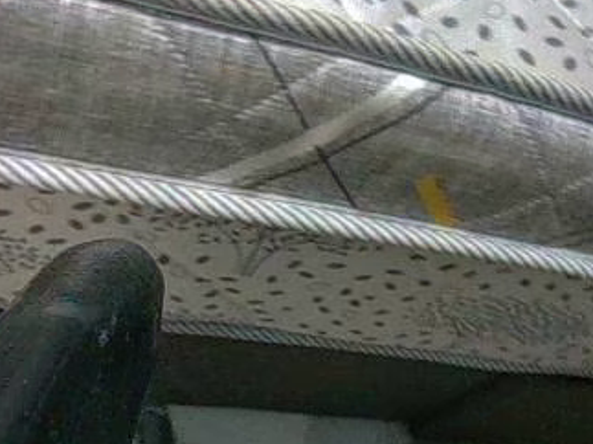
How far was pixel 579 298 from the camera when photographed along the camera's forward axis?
1.136 feet

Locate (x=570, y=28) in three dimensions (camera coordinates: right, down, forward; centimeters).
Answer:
(11.5, -8.1, 30.9)

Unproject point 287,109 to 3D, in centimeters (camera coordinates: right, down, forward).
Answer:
(-0.3, -3.8, 25.9)

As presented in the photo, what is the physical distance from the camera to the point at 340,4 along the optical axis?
0.864 ft

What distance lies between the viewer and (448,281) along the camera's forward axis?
1.096 ft

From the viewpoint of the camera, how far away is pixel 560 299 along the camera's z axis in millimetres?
348

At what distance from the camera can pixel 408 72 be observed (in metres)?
0.264

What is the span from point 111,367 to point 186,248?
22.6 cm

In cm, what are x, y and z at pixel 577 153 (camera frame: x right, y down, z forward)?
(11.2, -2.7, 29.2)

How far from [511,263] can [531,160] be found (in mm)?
47

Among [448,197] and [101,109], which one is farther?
[448,197]

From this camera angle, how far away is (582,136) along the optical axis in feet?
0.951

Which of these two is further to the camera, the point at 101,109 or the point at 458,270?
the point at 458,270

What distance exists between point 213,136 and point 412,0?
0.298 ft

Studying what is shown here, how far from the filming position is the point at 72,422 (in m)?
0.070

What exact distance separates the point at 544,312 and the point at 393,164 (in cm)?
13.9

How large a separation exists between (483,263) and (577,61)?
0.092m

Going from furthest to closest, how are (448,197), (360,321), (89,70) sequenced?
(360,321) > (448,197) > (89,70)

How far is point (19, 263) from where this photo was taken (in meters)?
0.318

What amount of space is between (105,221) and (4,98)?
0.195ft

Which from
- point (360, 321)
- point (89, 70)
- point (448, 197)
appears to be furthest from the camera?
point (360, 321)

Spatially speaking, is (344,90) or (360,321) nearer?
(344,90)

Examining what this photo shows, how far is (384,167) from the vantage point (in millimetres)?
279
